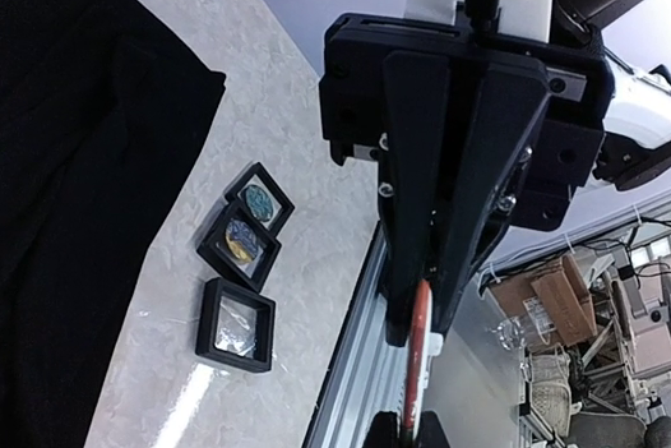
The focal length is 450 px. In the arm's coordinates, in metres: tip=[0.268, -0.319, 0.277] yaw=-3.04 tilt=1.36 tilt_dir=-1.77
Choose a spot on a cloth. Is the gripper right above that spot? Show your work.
Cloth: pixel (102, 104)
Going straight down, the gripper lands at: (69, 446)
Gap right in the picture ≈ -0.089 m (measured in the arm's xy plane; from this camera angle, the point appears right of the landing spot)
Gap up in the picture ≈ 0.253 m
Picture right, in the arm's axes = (cos(yaw), sin(yaw)) = (cos(-3.04), sin(-3.04)) = (-0.995, -0.101)
Picture up, in the arm's axes = (-sin(yaw), cos(yaw)) = (0.101, -0.995)
Move = gap right × picture right + gap up × picture up = -0.089 × (-0.995, -0.101) + 0.253 × (0.101, -0.995) = (0.114, -0.243) m
Goal = tip + move = (0.268, -0.319) + (0.114, -0.243) = (0.382, -0.562) m
Distance to move = √(0.114² + (-0.243)²) = 0.268 m
Lined up (within 0.02 m)? 0.268 ≥ 0.02, so no
